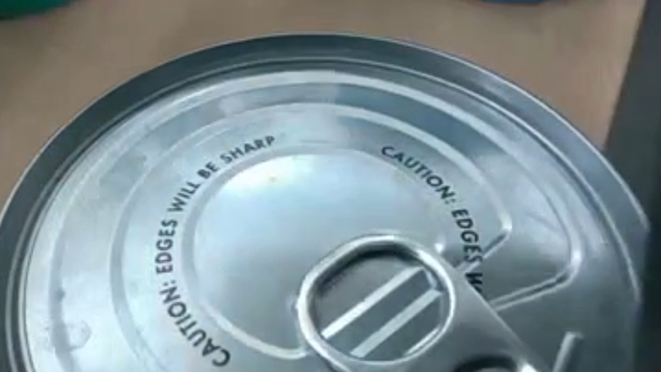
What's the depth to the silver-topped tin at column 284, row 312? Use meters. 0.079 meters
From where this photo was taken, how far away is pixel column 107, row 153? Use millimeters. 86 millimeters
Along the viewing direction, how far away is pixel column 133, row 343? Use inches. 3.0 inches
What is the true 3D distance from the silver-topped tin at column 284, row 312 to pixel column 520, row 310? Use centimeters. 3.2 centimeters
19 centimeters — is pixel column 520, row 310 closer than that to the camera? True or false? true
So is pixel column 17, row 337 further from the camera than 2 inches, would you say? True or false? true
